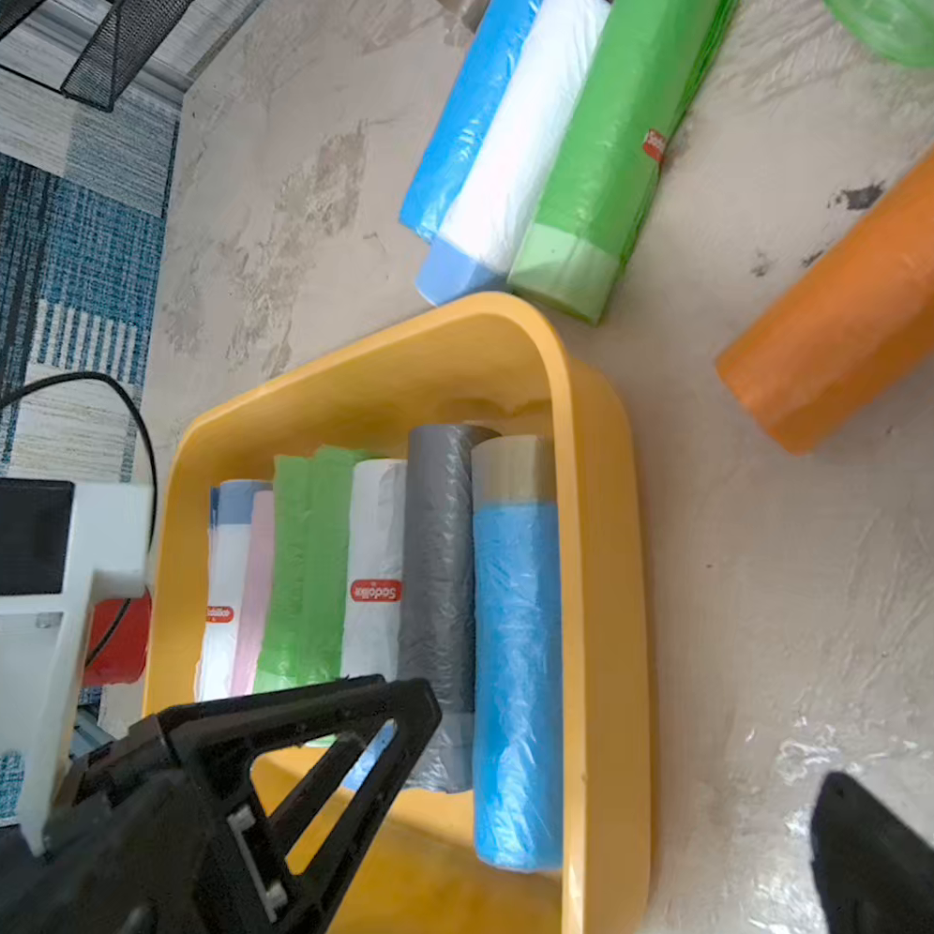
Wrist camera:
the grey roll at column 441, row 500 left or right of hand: Left
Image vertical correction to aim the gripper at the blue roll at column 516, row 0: Up
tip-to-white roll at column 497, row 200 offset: Left: 0 centimetres, then up: 5 centimetres, then forward: 26 centimetres
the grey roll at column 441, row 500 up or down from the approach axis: Down
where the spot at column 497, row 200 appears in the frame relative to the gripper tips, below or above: Above
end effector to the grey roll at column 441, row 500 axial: 19 centimetres
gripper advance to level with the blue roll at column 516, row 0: 31 centimetres
